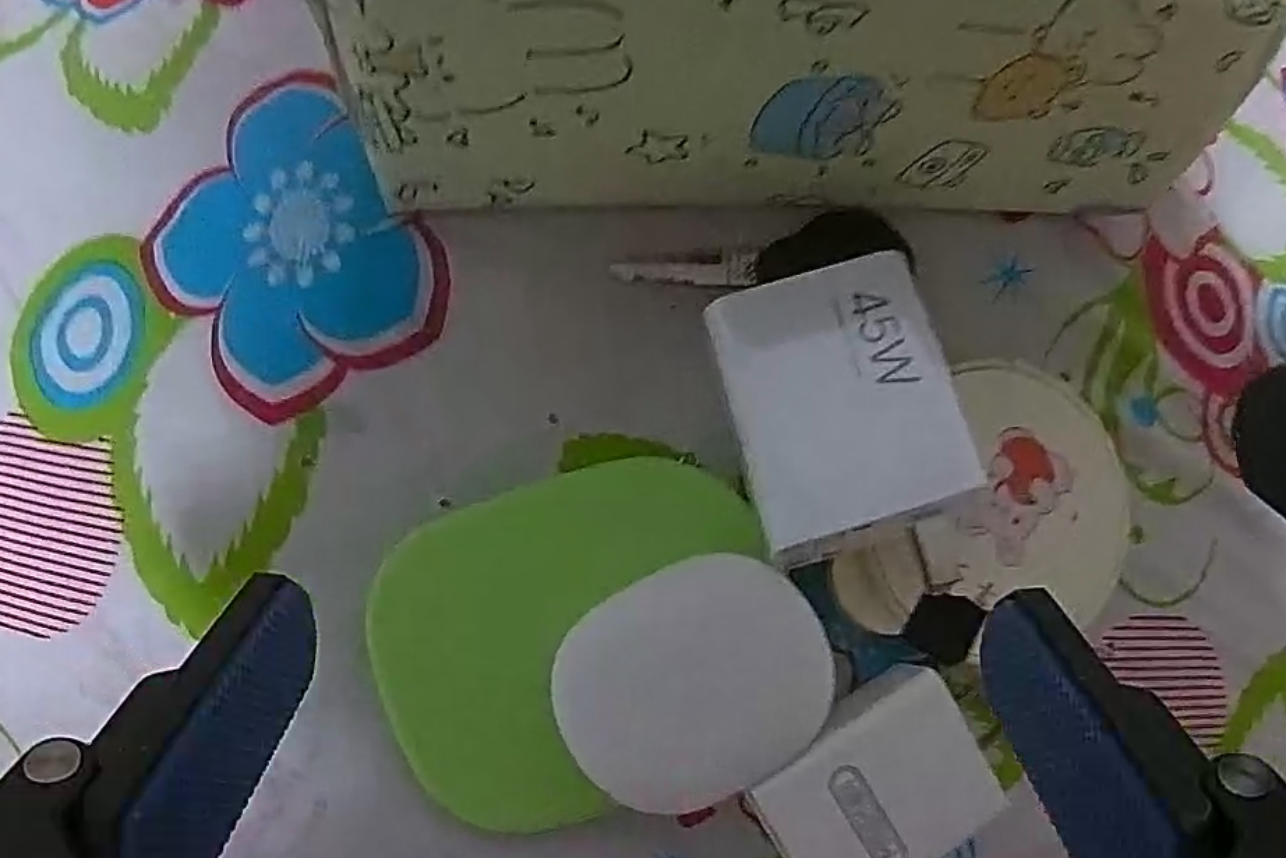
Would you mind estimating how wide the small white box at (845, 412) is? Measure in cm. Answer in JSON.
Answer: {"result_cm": 4.4}
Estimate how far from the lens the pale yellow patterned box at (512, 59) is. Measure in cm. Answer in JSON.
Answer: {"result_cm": 14.5}
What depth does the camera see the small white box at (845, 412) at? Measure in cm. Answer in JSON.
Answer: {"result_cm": 16.4}
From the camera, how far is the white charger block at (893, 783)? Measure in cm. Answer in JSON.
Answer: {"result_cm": 14.9}
